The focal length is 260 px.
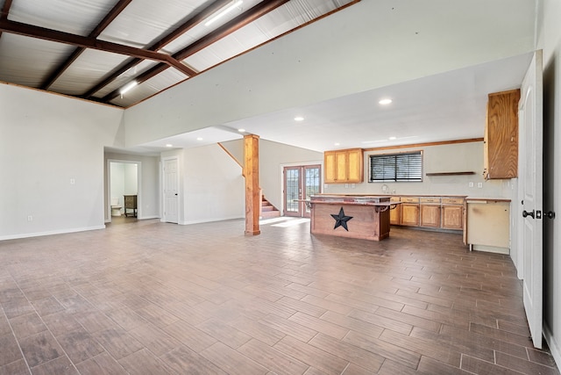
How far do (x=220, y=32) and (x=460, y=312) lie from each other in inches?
215

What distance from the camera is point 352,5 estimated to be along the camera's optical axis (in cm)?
318

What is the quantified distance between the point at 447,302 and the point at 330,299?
1.09 m

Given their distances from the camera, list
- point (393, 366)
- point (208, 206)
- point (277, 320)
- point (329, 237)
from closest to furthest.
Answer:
1. point (393, 366)
2. point (277, 320)
3. point (329, 237)
4. point (208, 206)

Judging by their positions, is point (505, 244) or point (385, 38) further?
point (505, 244)

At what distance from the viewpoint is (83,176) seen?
6848 mm

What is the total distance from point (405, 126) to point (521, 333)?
3.87 meters

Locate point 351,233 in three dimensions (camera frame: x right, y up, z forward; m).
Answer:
(1.52, -0.98, 5.60)

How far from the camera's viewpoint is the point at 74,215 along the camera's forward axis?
21.9 feet

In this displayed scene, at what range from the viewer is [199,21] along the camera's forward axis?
447cm

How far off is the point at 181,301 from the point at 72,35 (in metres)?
5.38

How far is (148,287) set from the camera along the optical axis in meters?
2.90

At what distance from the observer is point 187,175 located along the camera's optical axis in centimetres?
814

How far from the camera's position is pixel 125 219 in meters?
9.20

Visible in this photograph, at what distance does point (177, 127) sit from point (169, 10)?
231cm

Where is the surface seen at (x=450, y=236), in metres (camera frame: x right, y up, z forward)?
(3.79, -1.10, 5.80)

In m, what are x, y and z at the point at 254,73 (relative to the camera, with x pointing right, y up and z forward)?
(-0.43, 1.88, 4.29)

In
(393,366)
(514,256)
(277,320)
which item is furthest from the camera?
(514,256)

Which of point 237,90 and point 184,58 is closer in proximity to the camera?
point 237,90

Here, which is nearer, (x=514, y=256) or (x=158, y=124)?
(x=514, y=256)

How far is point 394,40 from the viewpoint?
9.61 feet

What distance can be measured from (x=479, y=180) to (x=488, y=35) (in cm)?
490

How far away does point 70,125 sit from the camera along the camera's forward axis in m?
6.59
